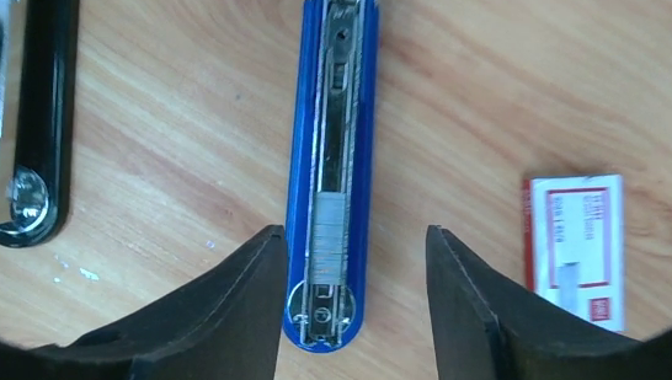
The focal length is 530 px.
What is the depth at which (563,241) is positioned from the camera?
0.223m

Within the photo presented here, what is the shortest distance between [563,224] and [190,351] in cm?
19.3

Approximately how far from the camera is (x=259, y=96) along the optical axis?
228 mm

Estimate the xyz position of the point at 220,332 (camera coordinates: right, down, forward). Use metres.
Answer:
(-0.017, 0.022, 0.081)

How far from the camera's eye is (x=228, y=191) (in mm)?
231

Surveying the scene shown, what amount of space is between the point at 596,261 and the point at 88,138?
22.4 centimetres

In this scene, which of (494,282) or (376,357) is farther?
(376,357)

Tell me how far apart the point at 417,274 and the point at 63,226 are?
0.155 metres

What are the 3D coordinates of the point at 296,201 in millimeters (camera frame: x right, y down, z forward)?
(-16, 4, 219)

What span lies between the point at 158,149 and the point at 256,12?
2.84 inches

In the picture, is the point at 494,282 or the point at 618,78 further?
the point at 618,78

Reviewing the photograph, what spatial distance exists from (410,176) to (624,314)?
0.120 metres

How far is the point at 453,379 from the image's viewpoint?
4.25 inches

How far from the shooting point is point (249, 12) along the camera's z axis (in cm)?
22.5

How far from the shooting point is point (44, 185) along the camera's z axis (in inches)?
8.71

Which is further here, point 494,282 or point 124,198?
point 124,198

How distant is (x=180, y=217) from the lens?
23.2 centimetres

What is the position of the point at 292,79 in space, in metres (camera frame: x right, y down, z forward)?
(-0.019, -0.048, 0.228)

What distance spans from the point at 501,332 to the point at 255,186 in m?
0.168

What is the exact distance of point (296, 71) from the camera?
22.8 cm

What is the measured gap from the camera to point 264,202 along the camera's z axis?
232mm
